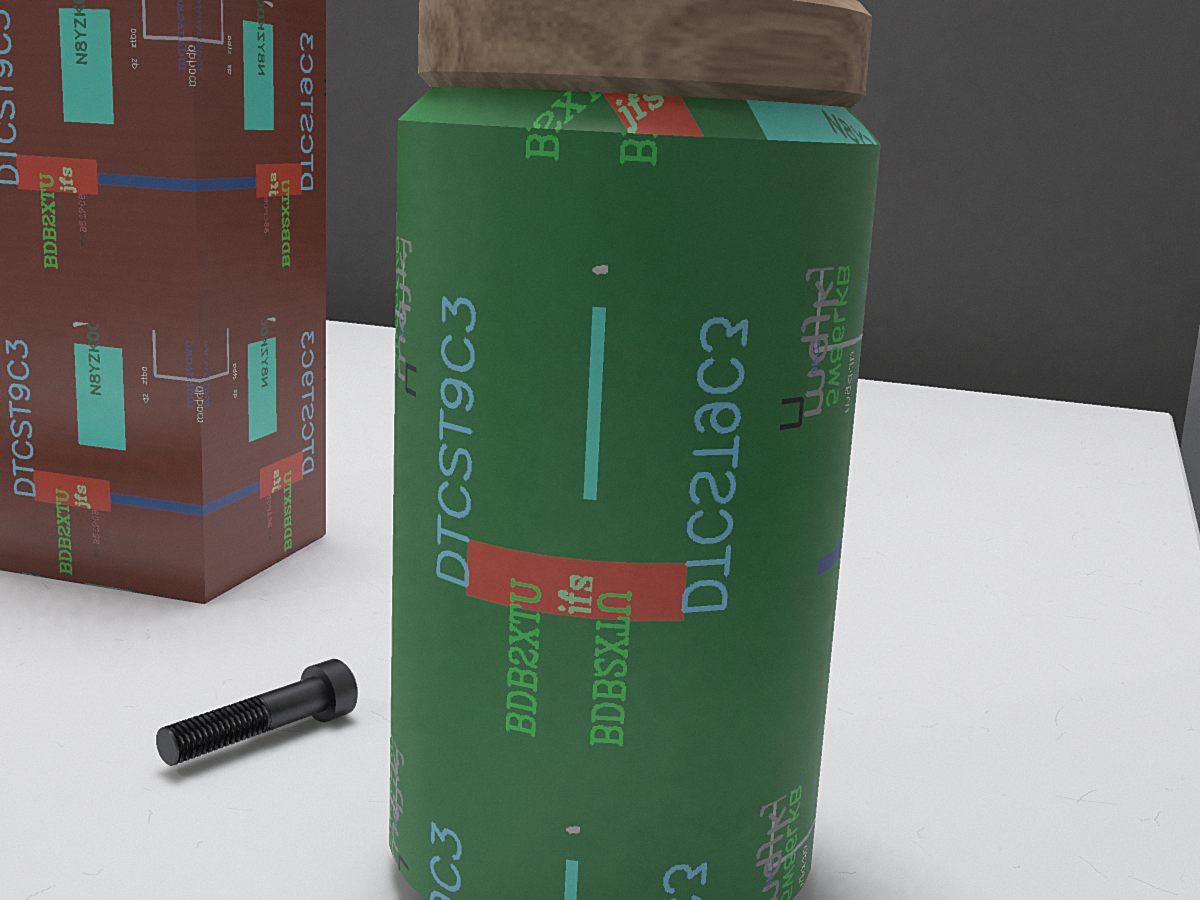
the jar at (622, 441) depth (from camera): 18.2 cm
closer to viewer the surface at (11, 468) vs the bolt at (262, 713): The bolt at (262, 713)
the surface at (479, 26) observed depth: 18.0 cm
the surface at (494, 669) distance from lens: 19.5 cm
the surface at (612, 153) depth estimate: 17.3 cm
